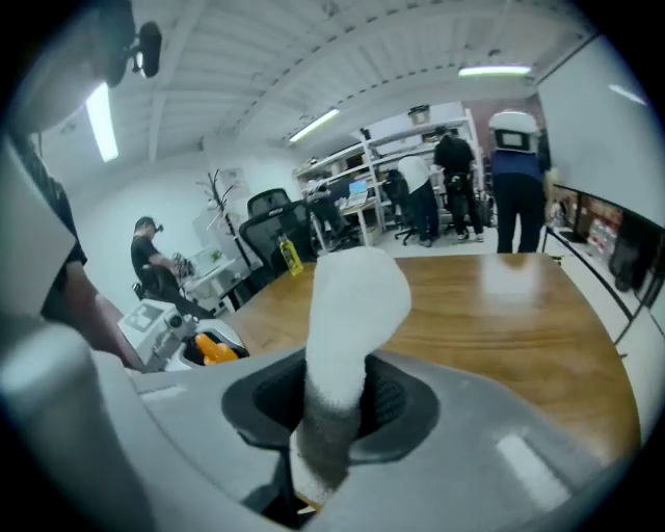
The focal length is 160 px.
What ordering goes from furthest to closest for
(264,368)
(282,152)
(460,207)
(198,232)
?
(282,152), (198,232), (460,207), (264,368)

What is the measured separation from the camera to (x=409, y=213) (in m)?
2.069

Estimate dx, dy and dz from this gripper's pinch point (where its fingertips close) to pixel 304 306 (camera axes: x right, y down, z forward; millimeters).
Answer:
(-79, 64, 335)

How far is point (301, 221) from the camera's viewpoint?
1.097 meters

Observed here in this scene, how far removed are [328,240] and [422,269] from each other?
267.8 centimetres

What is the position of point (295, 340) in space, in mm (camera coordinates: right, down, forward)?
(-88, 170, 331)

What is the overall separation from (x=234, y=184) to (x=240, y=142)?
1.010 m

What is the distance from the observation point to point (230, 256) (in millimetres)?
1886

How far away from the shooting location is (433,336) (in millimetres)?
233

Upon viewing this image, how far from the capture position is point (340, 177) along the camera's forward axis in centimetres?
316.5

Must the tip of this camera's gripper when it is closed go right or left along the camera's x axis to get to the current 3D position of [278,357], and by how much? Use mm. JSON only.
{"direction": "left", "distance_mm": 21}

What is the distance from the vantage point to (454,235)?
2.047 meters

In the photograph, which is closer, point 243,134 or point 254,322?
point 254,322

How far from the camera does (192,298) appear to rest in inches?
71.30

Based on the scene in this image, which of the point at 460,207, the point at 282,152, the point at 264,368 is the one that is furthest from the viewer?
the point at 282,152

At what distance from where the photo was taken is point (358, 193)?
2564 millimetres

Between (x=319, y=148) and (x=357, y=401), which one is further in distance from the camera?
(x=319, y=148)

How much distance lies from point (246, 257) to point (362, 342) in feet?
5.975

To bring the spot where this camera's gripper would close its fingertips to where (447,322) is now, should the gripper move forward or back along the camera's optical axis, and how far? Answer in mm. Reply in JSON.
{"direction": "forward", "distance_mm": 137}

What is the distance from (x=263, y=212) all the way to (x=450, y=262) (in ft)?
3.270

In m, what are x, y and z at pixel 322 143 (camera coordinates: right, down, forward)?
(-0.314, -3.204, 3.508)

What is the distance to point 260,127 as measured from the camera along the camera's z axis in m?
2.369

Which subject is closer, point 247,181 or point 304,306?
point 304,306

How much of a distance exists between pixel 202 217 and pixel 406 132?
3.591m

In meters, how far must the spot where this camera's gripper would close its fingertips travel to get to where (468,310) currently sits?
0.301

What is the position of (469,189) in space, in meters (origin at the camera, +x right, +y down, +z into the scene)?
(1.634, -0.926, 1.446)

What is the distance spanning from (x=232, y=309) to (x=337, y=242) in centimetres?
210.0
